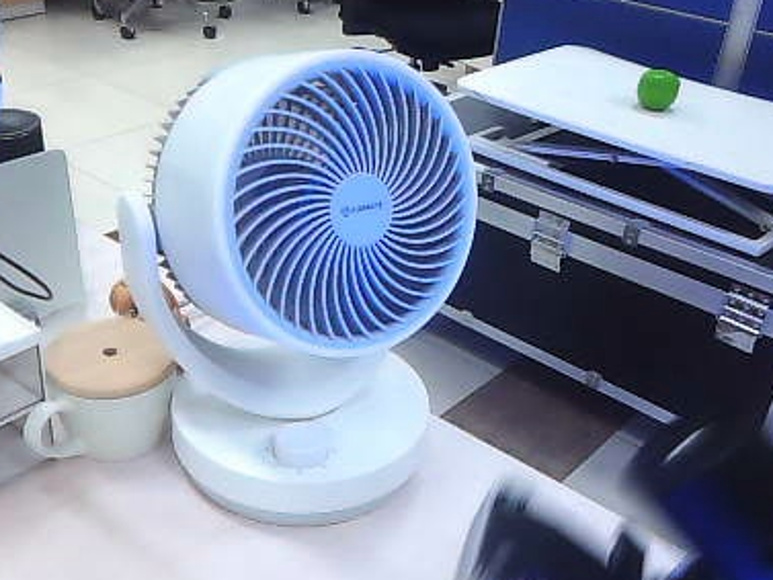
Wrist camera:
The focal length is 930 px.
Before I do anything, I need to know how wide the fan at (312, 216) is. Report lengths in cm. The fan at (312, 216) is roughly 22.4 cm across.
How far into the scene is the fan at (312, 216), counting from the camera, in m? From the lens, the fan at (312, 216) is about 0.579 m away.
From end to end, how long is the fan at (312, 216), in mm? Based on the photo, the length of the fan at (312, 216) is estimated at 327 mm.
